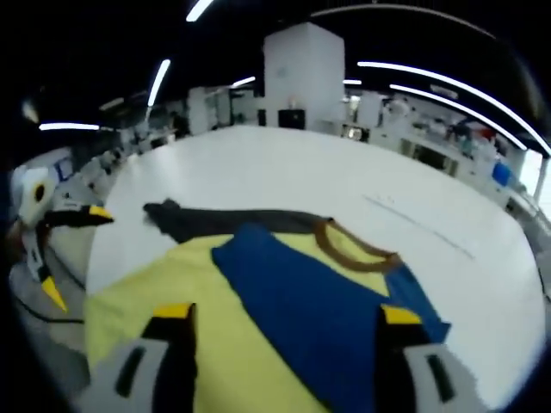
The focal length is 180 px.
Looking at the spot at (368, 181) and the blue sleeve at (310, 292), the one further back is the spot at (368, 181).
Seen from the camera, the spot at (336, 77) lies at a depth of 223 centimeters.
Looking through the camera, the spot at (232, 185) is about 42 centimeters away.
Looking through the camera, the spot at (286, 193) is about 38 centimeters away.
Seen from the camera, of the spot at (339, 345) and the spot at (225, 85) the further one is the spot at (225, 85).
Measured from the camera, the spot at (333, 228) is 27 centimeters away.
The real-world distance between the blue sleeve at (310, 292) and the spot at (368, 181) is approximately 37 centimeters.
Measured point to point, the spot at (232, 185) and the spot at (336, 77) are 318 centimeters apart.
